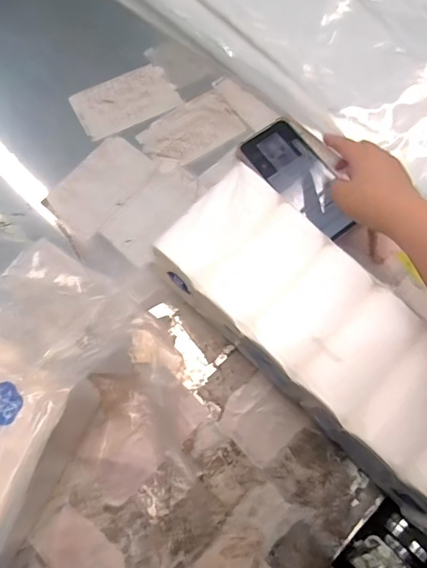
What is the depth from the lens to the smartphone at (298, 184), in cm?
54.7
